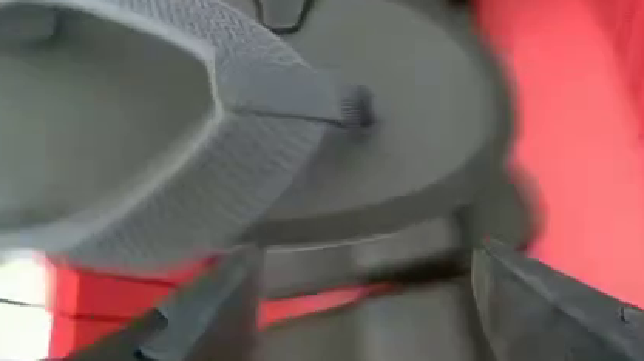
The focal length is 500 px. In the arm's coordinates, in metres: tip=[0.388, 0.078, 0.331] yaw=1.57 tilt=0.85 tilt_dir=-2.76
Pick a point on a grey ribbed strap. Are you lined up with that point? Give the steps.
Grey ribbed strap: at (198, 196)
Spot straight below the gripper: (499, 351)
Offset right in the image ~ -0.042 m
Offset up in the image ~ 0.018 m
Image right, in the arm's axes = (cos(yaw), sin(yaw)) = (cos(1.57), sin(1.57)) = (0.001, 1.000)
Image up, in the arm's axes = (-sin(yaw), cos(yaw)) = (-1.000, 0.001)
Move = offset right * image right + offset up * image up = -0.042 * (0.001, 1.000) + 0.018 * (-1.000, 0.001) = (-0.018, -0.042) m
Target = tip + move = (0.388, 0.078) + (-0.018, -0.042) = (0.370, 0.036) m
Distance to move = sqrt((-0.018)**2 + (-0.042)**2) = 0.046 m
Lined up (within 0.02 m)? 0.046 >= 0.02, so no
